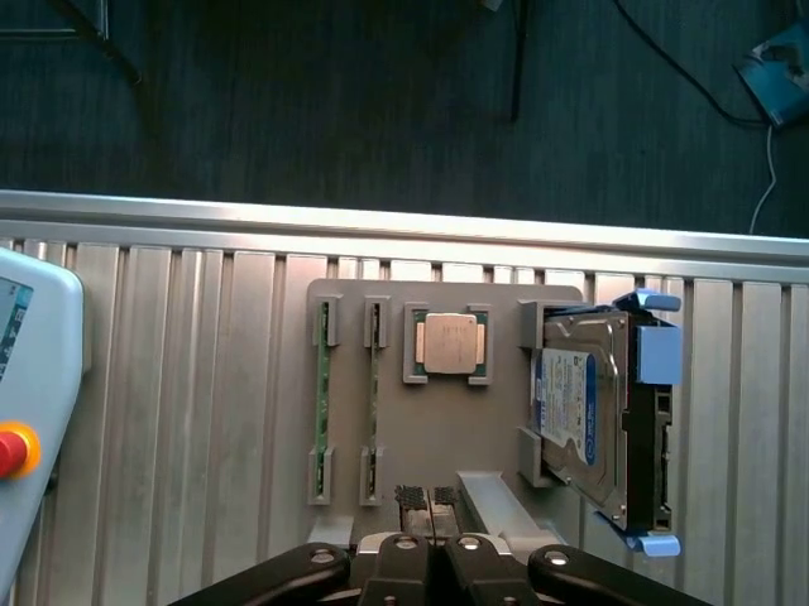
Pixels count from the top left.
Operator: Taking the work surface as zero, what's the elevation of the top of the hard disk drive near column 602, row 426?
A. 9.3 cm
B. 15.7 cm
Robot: B
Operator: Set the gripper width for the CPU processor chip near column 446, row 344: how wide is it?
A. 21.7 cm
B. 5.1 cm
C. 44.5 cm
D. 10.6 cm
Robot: B
